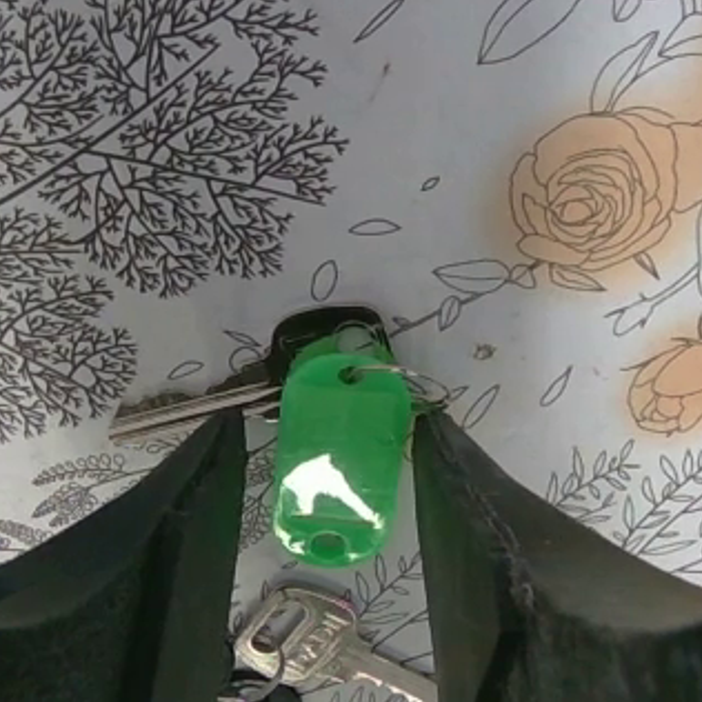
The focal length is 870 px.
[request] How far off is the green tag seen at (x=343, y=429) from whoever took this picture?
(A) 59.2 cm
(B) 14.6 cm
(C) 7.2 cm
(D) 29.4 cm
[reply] (B) 14.6 cm
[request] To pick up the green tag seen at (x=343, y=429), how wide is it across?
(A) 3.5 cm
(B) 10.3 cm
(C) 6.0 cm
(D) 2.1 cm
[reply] (D) 2.1 cm
